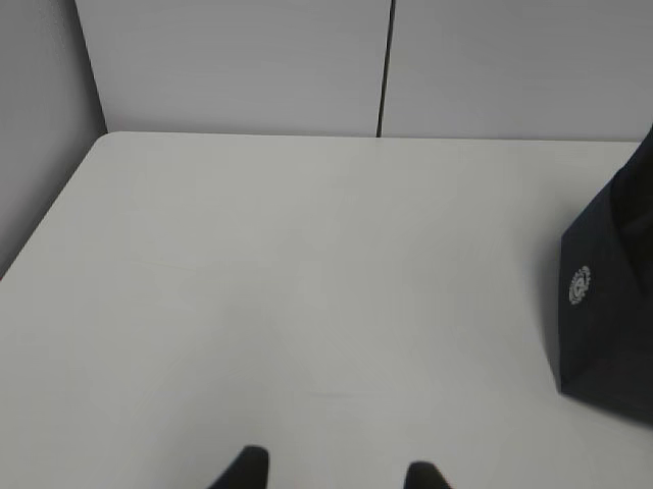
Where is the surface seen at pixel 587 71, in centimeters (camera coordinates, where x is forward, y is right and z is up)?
(68.9, 35.5, 21.3)

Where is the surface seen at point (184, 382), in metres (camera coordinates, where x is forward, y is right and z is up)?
(0.410, -0.116, -0.126)

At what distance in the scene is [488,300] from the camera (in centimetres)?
49.2

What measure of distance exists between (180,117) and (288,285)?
14.44 inches

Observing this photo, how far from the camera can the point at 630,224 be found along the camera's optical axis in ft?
1.263

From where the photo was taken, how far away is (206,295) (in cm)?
48.5

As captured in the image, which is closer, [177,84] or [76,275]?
[76,275]

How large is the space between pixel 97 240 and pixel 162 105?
0.856 ft

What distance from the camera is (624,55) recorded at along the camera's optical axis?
675mm

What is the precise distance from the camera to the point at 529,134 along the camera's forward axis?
750 mm

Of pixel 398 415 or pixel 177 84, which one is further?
pixel 177 84

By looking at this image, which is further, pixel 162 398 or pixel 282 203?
pixel 282 203

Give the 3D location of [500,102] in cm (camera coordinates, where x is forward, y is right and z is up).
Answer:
(71.8, 24.8, 18.0)

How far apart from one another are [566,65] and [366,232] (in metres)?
0.377

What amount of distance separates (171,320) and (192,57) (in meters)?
0.385

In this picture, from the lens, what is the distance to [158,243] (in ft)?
1.779

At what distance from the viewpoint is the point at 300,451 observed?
369 mm

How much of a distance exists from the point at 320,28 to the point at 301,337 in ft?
1.356

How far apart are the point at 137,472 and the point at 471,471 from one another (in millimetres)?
236

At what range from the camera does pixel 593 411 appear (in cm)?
40.0

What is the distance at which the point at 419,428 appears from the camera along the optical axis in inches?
15.16
